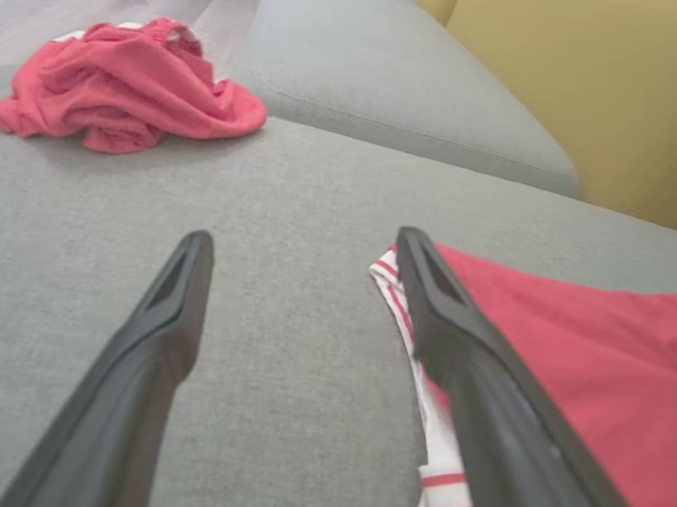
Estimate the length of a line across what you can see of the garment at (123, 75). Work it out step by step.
Actual size ≈ 8.4 cm
Edges: (119, 27), (130, 150)
Size in pixels = √((130 - 119)² + (150 - 27)²) = 123 px
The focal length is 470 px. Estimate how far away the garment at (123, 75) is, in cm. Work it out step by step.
Distance from the camera = focal length · actual size / size in pixels = 470 · 8.4 / 123 = 32.1 cm
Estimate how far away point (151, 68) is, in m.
0.315
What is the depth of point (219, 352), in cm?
21.7
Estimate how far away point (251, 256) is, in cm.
27.2
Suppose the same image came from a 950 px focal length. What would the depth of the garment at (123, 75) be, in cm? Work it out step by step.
Distance from the camera = focal length · actual size / size in pixels = 950 · 8.4 / 123 = 64.9 cm
